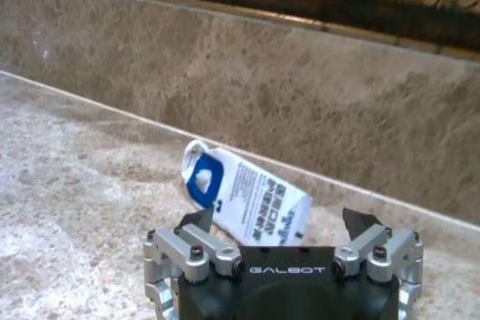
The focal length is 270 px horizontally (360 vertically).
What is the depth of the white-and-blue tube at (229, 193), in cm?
25.3
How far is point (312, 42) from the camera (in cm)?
28.6
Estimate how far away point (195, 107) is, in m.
0.352
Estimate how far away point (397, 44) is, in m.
0.263
